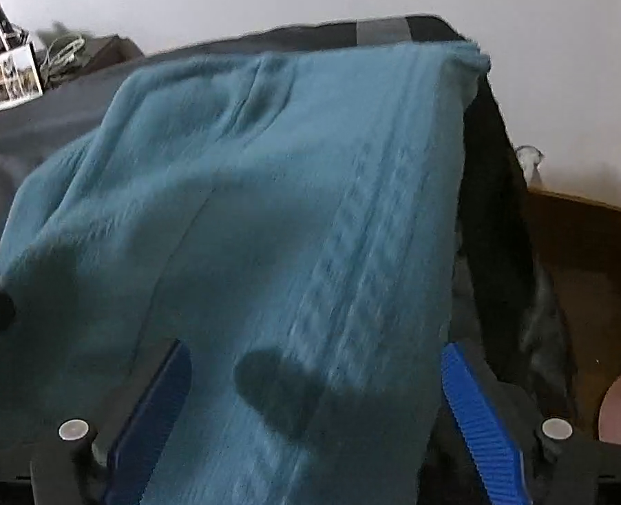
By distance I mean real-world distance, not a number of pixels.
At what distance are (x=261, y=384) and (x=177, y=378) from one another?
0.035m

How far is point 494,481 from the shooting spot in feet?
0.236

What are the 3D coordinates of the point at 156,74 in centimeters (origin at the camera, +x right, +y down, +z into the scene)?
(-9.3, -10.5, 22.5)

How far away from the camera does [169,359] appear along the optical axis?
0.095 metres

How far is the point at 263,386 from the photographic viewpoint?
0.127m

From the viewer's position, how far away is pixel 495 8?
22.71 inches

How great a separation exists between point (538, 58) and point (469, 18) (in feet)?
0.477

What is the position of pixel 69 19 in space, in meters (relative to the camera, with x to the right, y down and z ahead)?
(-0.658, -0.616, 0.875)

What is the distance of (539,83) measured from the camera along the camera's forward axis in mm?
658

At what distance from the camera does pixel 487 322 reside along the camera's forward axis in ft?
0.614

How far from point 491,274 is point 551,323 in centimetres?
4.0

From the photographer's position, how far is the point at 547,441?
67 mm

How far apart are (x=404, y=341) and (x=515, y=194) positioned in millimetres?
134

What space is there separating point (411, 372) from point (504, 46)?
71.5cm

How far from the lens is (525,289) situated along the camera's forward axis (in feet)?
0.629

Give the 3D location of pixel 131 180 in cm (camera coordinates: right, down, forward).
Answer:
(-9.1, -3.6, 19.9)

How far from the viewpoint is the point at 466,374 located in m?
0.095

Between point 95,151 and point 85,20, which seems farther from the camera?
point 85,20

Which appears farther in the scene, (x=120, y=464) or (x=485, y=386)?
(x=485, y=386)

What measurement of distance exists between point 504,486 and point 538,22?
74.4 cm

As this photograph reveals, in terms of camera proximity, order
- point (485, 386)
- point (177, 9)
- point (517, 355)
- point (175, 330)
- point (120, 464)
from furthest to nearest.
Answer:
point (177, 9)
point (517, 355)
point (175, 330)
point (485, 386)
point (120, 464)

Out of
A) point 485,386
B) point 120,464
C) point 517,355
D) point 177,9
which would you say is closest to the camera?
point 120,464

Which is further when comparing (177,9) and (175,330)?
(177,9)
